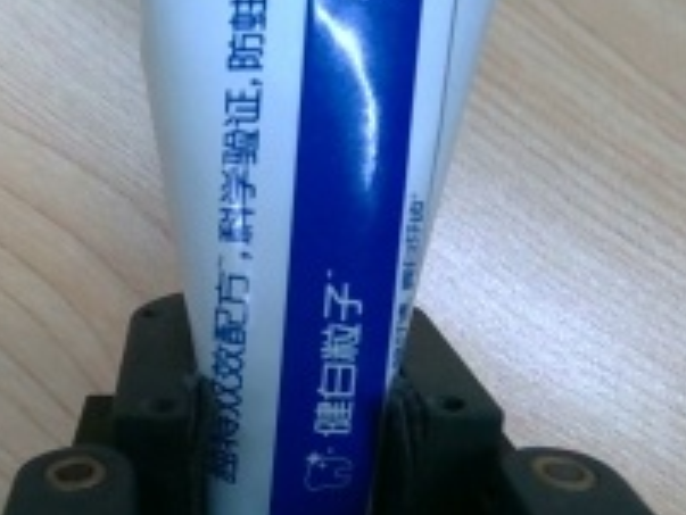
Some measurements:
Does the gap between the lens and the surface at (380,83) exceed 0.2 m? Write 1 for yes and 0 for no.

0

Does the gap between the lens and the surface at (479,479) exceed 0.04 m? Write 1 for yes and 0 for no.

1

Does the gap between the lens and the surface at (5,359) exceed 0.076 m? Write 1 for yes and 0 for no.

1

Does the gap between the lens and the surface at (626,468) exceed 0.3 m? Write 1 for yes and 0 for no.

0

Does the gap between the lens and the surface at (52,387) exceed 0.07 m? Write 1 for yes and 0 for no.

1

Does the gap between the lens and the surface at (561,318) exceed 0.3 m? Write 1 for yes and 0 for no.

0

